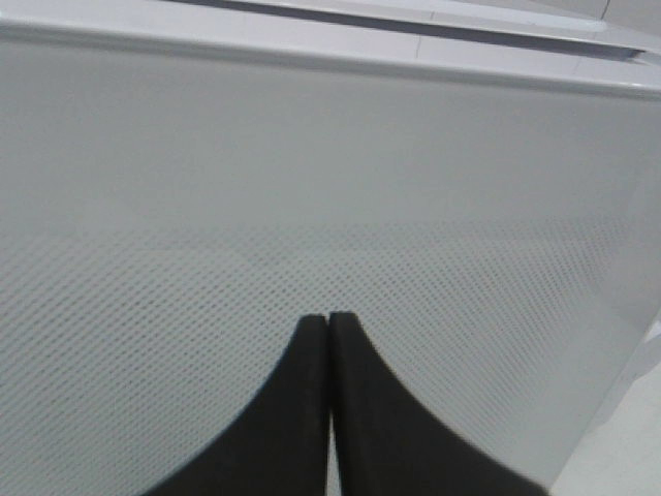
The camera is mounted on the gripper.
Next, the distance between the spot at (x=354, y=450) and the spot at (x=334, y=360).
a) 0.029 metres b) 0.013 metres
a)

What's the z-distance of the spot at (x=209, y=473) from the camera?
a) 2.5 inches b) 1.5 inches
a)

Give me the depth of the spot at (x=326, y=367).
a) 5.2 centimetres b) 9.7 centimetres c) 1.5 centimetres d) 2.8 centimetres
b)

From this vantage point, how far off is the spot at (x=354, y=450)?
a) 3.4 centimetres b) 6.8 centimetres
b)

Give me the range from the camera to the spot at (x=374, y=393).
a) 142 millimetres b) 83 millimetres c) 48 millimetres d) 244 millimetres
b)

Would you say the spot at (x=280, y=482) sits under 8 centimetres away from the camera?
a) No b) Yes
b)

